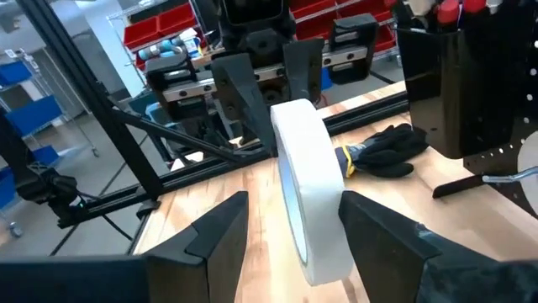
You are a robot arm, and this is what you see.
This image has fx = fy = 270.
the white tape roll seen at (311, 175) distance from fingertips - 1 centimeter.
